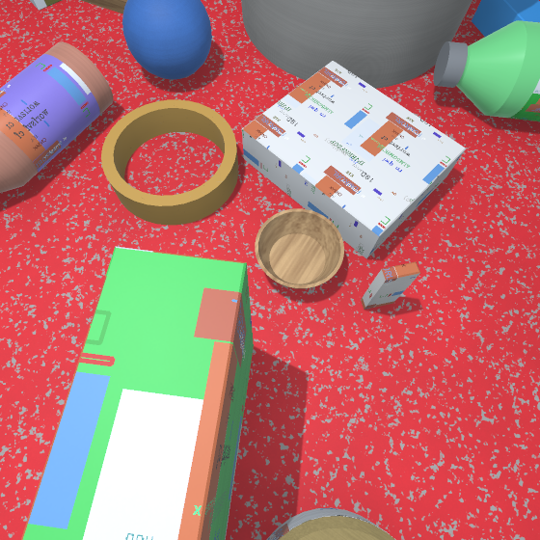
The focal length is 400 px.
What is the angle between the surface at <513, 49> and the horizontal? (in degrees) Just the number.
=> 41
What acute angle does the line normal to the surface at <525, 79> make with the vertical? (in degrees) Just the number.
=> 60
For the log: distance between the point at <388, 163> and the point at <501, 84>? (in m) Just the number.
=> 0.108
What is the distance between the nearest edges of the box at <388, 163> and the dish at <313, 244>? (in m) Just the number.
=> 0.007
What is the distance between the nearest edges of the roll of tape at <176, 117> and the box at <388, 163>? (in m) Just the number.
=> 0.005
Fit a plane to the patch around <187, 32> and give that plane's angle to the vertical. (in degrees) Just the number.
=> 27
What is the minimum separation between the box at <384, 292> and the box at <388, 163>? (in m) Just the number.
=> 0.027
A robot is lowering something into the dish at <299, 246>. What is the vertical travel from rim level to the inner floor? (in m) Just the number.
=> 0.016
